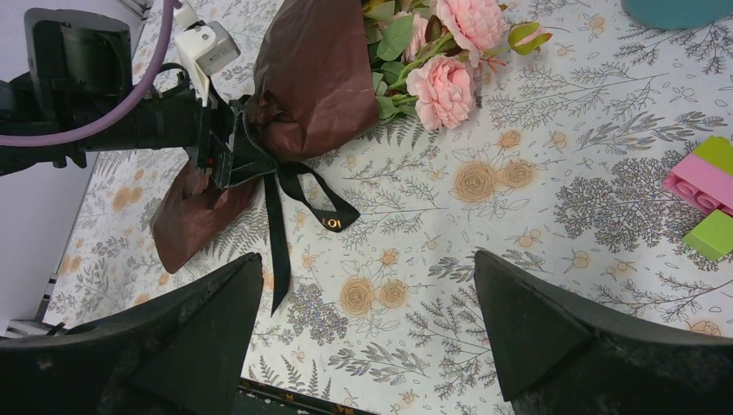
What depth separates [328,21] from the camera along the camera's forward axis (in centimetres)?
40.0

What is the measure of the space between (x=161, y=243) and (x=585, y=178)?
0.516 meters

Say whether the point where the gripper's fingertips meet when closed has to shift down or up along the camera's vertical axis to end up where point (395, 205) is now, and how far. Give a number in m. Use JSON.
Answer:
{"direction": "up", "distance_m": 0.025}

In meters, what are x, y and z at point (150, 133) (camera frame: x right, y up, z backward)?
(-0.216, 0.077, -0.365)

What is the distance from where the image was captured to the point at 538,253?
336mm

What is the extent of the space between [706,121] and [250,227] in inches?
19.29

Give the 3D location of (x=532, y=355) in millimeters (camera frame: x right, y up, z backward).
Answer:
(42, -37, -95)

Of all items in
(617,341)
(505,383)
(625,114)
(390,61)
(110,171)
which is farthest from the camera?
(110,171)

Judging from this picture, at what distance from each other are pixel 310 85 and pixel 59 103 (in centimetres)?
21.9

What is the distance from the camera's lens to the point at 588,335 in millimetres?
70

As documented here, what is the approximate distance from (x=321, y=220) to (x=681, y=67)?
0.380m

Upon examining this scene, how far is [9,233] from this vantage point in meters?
0.689

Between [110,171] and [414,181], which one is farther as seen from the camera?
[110,171]

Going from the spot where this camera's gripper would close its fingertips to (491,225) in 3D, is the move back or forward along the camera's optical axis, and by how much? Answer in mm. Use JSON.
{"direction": "forward", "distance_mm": 213}

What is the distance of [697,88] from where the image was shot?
319 mm

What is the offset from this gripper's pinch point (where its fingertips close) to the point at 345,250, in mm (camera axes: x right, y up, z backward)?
(-27, -25, -276)

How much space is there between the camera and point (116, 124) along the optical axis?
0.341 metres

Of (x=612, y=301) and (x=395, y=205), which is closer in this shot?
(x=612, y=301)

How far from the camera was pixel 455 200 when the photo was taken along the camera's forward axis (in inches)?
15.15

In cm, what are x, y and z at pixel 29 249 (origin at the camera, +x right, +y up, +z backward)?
(-65.8, -7.3, -71.5)

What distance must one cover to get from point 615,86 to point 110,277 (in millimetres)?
736

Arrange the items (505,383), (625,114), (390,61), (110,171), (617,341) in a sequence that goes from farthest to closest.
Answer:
(110,171)
(390,61)
(625,114)
(505,383)
(617,341)

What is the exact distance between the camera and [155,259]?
565mm

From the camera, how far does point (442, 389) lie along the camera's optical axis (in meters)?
0.339

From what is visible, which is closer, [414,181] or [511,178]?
[511,178]

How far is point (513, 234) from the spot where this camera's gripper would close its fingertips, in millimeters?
242

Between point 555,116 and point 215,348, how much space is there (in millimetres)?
370
